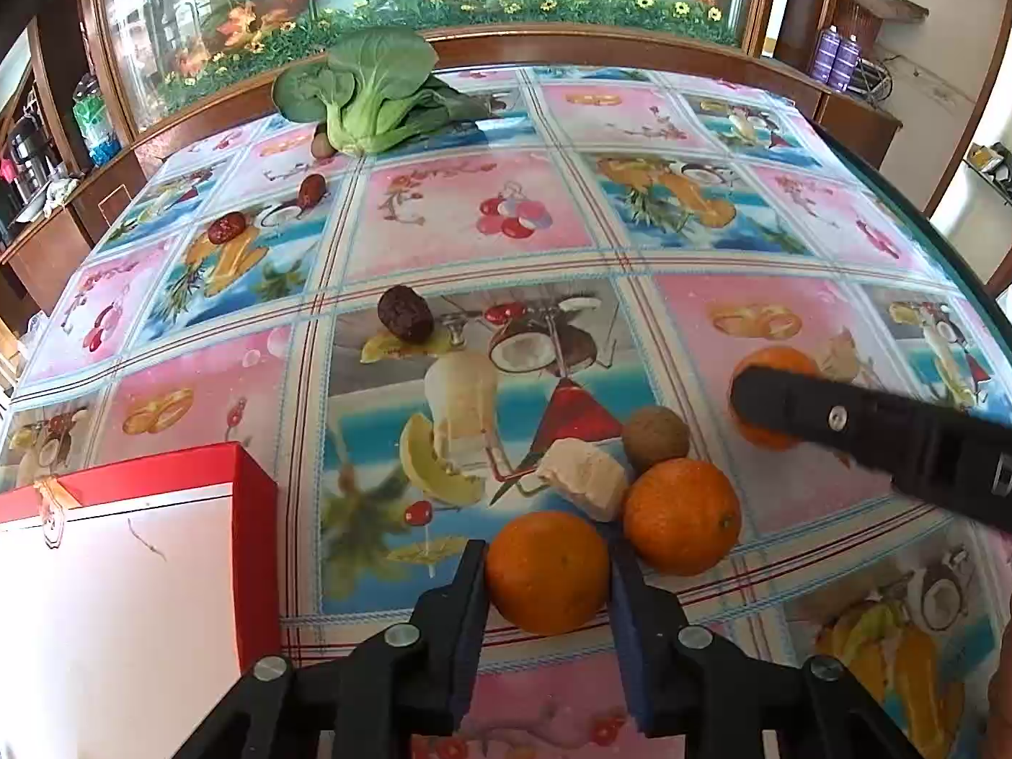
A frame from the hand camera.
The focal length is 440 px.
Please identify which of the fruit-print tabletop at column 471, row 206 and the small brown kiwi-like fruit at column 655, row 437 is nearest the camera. the small brown kiwi-like fruit
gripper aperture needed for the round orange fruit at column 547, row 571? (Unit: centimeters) 3.0 centimeters
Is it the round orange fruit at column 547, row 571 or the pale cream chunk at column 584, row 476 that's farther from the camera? the pale cream chunk
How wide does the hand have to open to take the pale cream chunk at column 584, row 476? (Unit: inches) 0.7 inches
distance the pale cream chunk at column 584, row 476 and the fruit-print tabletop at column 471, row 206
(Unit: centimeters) 17.9 centimeters
